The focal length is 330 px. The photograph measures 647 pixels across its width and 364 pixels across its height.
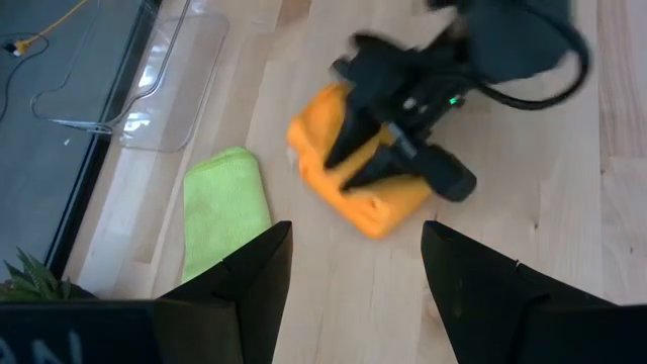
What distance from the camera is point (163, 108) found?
483 millimetres

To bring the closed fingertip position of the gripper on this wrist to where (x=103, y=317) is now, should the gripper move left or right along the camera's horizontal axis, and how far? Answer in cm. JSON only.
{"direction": "left", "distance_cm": 3.4}

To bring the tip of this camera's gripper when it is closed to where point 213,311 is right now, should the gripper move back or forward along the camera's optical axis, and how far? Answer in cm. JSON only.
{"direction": "back", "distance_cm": 5.8}

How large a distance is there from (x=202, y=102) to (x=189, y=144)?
6.4 cm

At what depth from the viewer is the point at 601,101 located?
0.310 m

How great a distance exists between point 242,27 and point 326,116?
242 millimetres

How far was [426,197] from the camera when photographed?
324mm

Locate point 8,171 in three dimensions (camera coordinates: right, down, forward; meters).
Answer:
(-1.758, -0.078, 1.792)

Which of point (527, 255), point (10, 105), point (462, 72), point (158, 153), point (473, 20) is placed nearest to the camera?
point (473, 20)

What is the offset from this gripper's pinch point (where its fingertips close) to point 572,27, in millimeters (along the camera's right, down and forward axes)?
(142, -116, 90)

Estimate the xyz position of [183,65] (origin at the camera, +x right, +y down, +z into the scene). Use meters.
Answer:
(-0.219, -0.184, 0.498)

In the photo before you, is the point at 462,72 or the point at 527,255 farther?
the point at 527,255

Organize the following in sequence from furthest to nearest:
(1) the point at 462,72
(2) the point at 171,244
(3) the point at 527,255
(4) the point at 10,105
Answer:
(4) the point at 10,105 > (2) the point at 171,244 > (3) the point at 527,255 > (1) the point at 462,72

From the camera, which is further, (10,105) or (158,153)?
(10,105)

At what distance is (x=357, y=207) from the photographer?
1.081 feet

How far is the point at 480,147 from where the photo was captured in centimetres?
33.2

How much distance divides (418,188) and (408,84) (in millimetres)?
104

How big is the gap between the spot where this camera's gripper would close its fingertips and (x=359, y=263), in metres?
0.234

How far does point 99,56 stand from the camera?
0.541 meters

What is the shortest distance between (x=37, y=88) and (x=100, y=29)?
6.660 ft

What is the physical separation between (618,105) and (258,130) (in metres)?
0.380

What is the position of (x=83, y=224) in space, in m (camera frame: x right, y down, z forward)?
(-0.350, 0.057, 0.466)

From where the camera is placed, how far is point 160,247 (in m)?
0.415

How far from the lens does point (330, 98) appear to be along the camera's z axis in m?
0.355

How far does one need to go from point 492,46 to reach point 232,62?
14.42 inches

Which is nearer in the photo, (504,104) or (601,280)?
(601,280)

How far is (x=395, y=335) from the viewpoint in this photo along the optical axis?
304 mm
